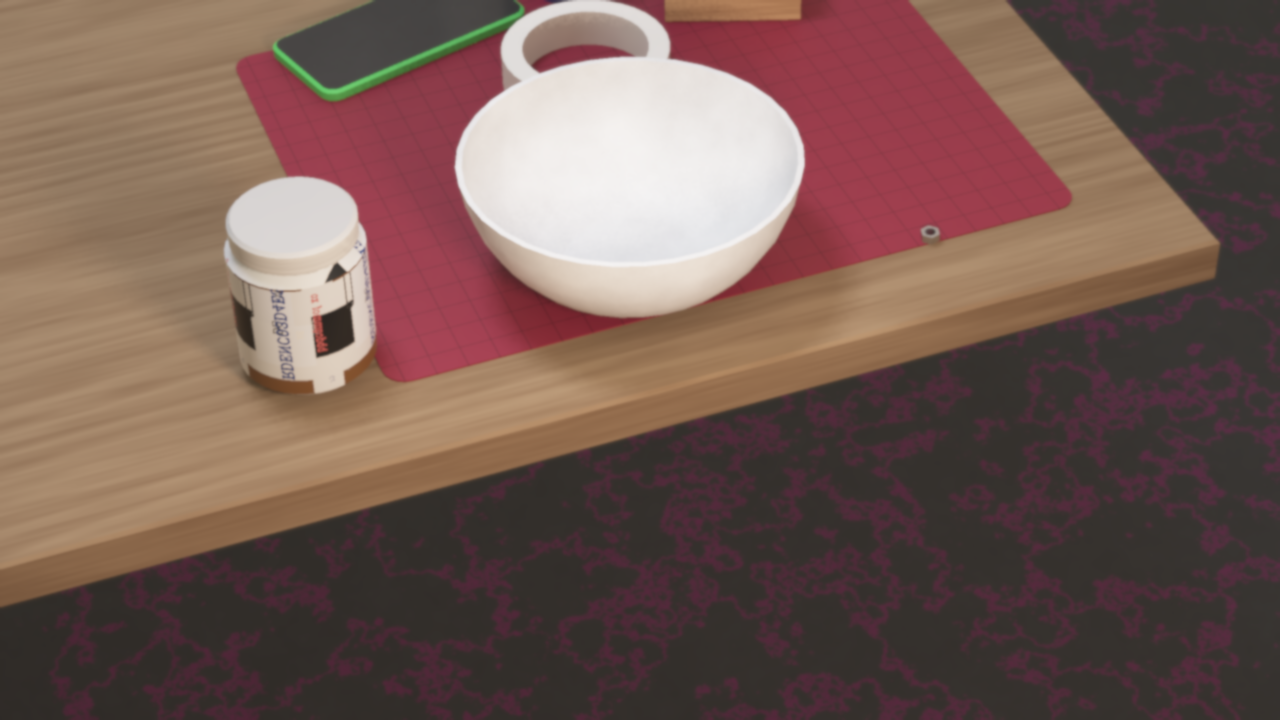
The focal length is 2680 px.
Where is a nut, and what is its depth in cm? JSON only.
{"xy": [930, 235], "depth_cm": 148.4}
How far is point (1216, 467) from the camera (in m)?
2.498
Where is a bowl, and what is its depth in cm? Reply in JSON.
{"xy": [630, 182], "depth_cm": 151.2}
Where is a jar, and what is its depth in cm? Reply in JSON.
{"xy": [300, 286], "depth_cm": 134.6}
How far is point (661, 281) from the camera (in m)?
1.370
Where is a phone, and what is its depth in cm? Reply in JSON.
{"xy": [388, 41], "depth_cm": 163.1}
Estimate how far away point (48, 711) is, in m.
2.293
